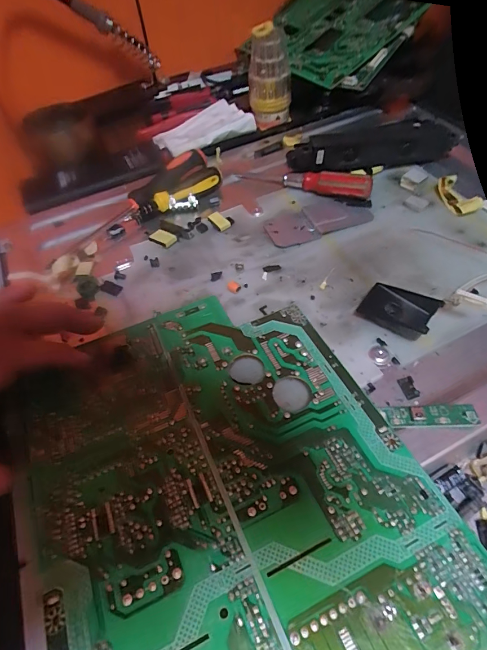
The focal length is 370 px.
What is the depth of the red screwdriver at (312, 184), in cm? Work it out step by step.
Edge pixels: (235, 173), (371, 189)
Real size across the line of sight ~ 13.0 cm
Apparent size = sqrt((371 - 235)**2 + (189 - 173)**2) = 137 px
Depth = focal length * real size / apparent size = 370 * 13.0 / 137 = 35.1 cm
